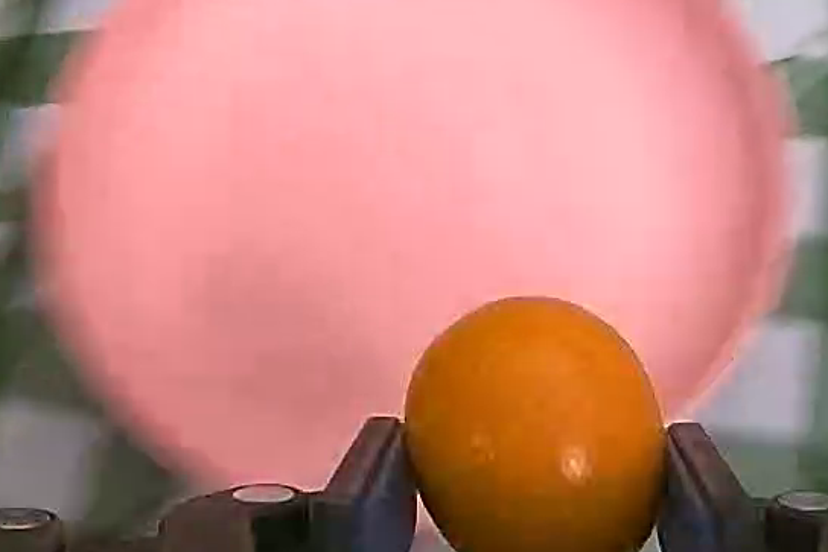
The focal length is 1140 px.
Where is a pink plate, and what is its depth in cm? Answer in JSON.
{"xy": [405, 133], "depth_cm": 31.9}
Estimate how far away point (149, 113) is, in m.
0.310
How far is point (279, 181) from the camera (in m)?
0.311
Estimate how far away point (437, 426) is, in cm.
13.2
